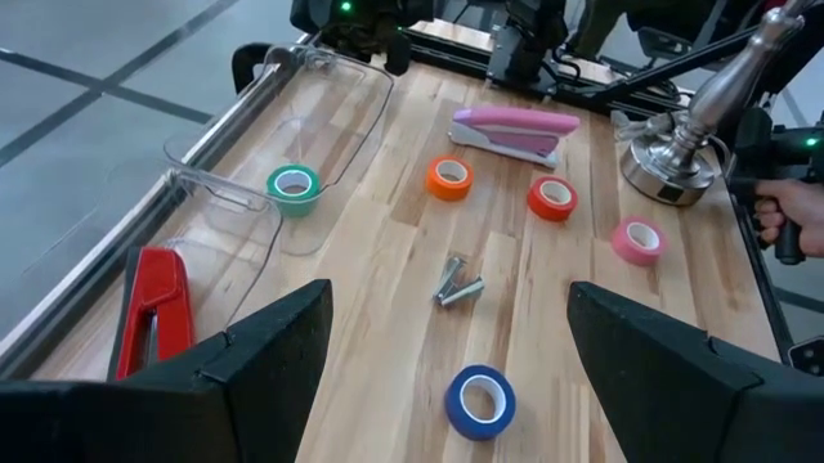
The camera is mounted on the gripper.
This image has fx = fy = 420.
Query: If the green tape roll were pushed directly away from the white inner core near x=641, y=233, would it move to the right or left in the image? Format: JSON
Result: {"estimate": "left"}
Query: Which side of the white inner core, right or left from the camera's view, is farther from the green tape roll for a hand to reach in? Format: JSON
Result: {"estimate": "right"}
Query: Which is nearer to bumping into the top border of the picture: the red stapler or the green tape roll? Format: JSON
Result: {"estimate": "the green tape roll"}
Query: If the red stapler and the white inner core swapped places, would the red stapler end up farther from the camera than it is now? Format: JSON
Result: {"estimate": "yes"}
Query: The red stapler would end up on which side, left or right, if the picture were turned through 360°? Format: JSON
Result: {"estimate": "left"}
